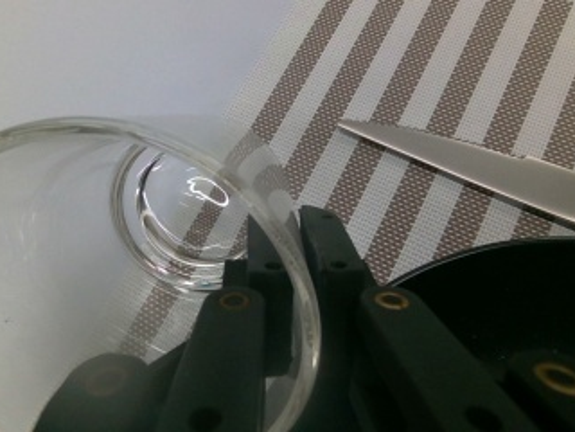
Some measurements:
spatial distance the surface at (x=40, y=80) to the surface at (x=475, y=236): 215 millimetres
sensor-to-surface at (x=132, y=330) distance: 138 millimetres
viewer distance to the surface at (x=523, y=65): 178 millimetres
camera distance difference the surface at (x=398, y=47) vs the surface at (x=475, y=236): 27 millimetres
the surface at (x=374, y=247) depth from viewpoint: 157 millimetres
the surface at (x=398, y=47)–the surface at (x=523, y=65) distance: 54 millimetres
